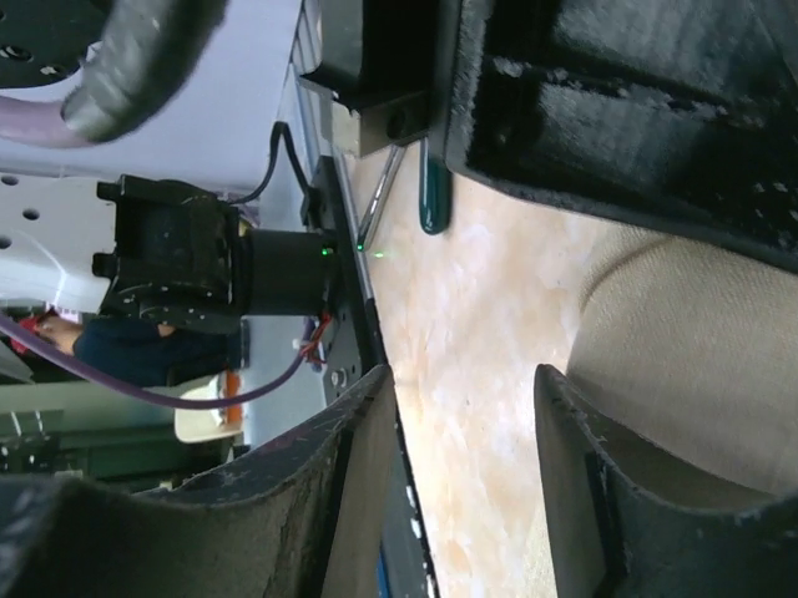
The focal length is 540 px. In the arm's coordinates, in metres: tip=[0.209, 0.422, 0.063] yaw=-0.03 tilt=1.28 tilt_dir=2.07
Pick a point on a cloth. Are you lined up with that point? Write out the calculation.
Cloth: at (796, 383)
Spot straight below the gripper: (593, 375)
Error right in the picture ≈ 0.066 m
Error up in the picture ≈ 0.000 m
Picture right, in the arm's axes = (cos(yaw), sin(yaw)) = (cos(-0.03), sin(-0.03)) = (1.000, -0.030)
Picture up, in the arm's axes = (-sin(yaw), cos(yaw)) = (0.030, 1.000)
Move = error right × picture right + error up × picture up = 0.066 × (1.000, -0.030) + 0.000 × (0.030, 1.000) = (0.066, -0.002) m
New position = tip + move = (0.209, 0.422) + (0.066, -0.002) = (0.275, 0.420) m
Length of the move = √(0.066² + (-0.002)²) = 0.066 m
Lined up (within 0.02 m)? 0.066 ≥ 0.02, so no
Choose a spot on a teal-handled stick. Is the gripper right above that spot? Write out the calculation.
Teal-handled stick: at (433, 221)
Spot straight below the gripper: (593, 375)
Error right in the picture ≈ -0.098 m
Error up in the picture ≈ 0.071 m
Picture right, in the arm's axes = (cos(yaw), sin(yaw)) = (cos(-0.03), sin(-0.03)) = (1.000, -0.030)
Picture up, in the arm's axes = (-sin(yaw), cos(yaw)) = (0.030, 1.000)
Move = error right × picture right + error up × picture up = -0.098 × (1.000, -0.030) + 0.071 × (0.030, 1.000) = (-0.096, 0.074) m
New position = tip + move = (0.209, 0.422) + (-0.096, 0.074) = (0.113, 0.496) m
Length of the move = √((-0.096)² + 0.074²) = 0.121 m
Lined up (within 0.02 m)? 0.121 ≥ 0.02, so no
